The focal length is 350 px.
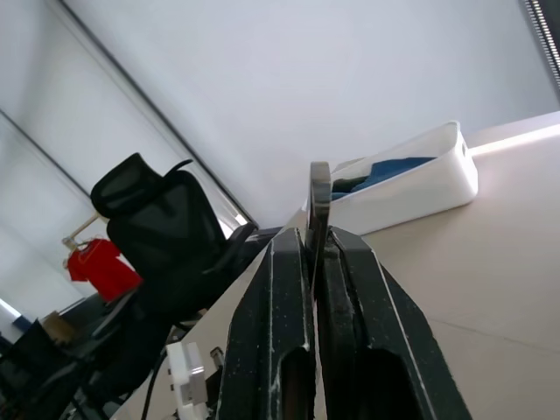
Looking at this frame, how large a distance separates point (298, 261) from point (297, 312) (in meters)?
0.01

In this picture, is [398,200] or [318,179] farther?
[398,200]

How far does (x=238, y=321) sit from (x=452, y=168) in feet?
1.49

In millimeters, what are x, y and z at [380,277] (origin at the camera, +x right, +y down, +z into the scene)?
(20, 14, 69)

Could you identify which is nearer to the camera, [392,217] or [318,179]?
[318,179]

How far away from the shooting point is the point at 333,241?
0.08 meters

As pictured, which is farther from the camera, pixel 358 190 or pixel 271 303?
pixel 358 190

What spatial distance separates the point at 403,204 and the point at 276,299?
1.555 feet

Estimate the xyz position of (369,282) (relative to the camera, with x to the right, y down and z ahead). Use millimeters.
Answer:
(18, 14, 67)

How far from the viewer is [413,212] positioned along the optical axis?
0.51 metres

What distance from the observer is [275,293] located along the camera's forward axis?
6.5 cm

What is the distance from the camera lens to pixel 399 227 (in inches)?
21.11

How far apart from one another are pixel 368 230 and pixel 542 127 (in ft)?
0.98

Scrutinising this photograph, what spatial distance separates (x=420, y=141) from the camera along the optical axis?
1.748ft

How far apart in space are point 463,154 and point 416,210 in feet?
0.32

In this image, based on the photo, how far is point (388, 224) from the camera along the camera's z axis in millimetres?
535

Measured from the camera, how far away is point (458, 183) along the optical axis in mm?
458

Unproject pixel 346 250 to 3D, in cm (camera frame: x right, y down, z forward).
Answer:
(1.5, 0.9, 7.6)

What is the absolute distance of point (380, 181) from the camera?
1.721 feet

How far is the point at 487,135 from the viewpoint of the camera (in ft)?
1.97
